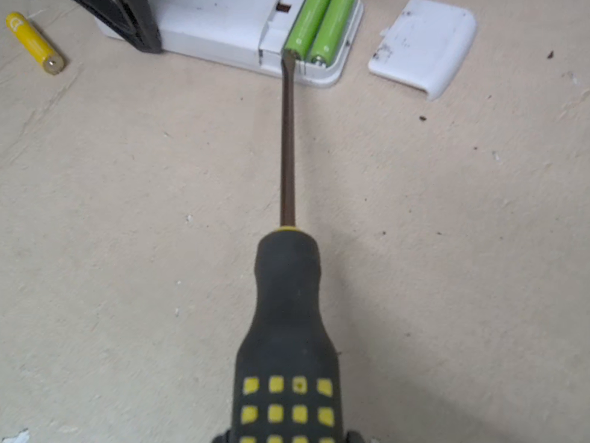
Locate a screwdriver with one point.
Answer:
[287,157]

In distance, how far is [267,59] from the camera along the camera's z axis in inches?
7.39

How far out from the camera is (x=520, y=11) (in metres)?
0.200

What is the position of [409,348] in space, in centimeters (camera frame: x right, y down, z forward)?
(4.0, 4.1, 14.2)

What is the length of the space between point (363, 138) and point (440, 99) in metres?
0.039

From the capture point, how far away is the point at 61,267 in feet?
0.534

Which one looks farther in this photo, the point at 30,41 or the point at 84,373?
the point at 30,41

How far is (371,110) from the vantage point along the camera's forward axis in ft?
0.600

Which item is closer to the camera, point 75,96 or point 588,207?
point 588,207

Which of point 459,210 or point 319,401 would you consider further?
point 459,210

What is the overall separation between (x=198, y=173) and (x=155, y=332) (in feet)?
0.212

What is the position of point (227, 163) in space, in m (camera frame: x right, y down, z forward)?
(-0.029, -0.024, 0.177)

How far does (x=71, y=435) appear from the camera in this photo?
13.7 centimetres

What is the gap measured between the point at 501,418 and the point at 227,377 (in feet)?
0.299

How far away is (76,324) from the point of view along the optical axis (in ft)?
0.501

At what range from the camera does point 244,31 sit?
0.184m

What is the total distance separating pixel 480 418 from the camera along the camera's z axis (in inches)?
5.18

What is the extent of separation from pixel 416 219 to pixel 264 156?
0.068 metres
